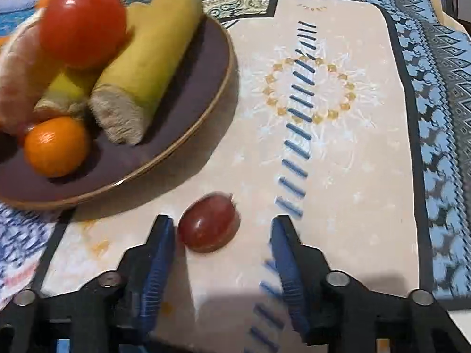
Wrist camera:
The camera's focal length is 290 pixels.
The location of the red grape at pixel (x=208, y=222): how do I move the plate at pixel (x=195, y=87) there, using the camera's left/right, up/down and forward/back?
right: 9 millimeters, then down: 63 millimeters, then back: 41 millimeters
Does the red grape have a width below 60 millimeters?
yep
